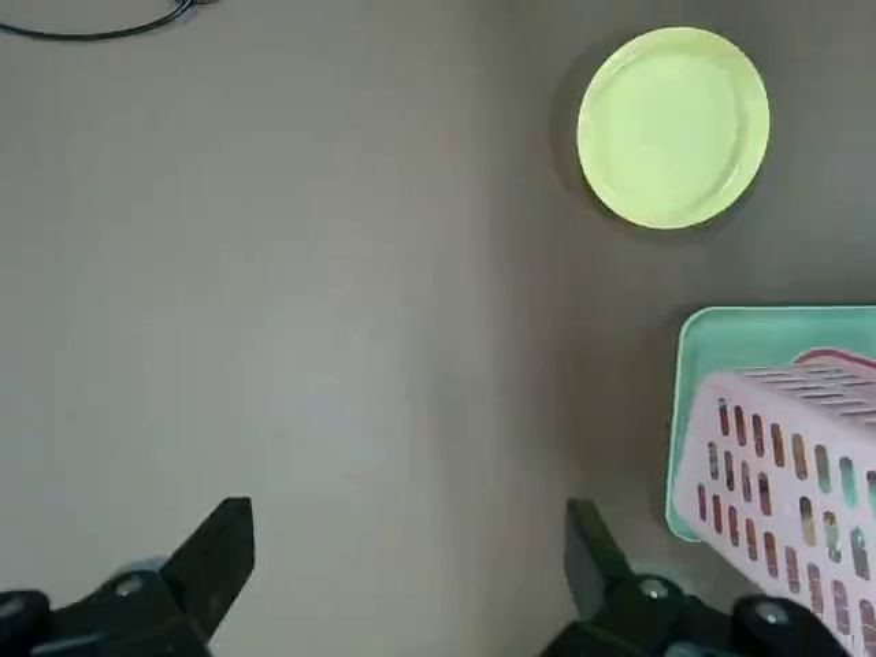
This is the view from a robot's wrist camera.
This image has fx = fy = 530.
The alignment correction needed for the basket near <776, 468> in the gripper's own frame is 23.8 centimetres right and 6.7 centimetres down.
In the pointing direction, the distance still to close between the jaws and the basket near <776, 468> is 20.6 centimetres.
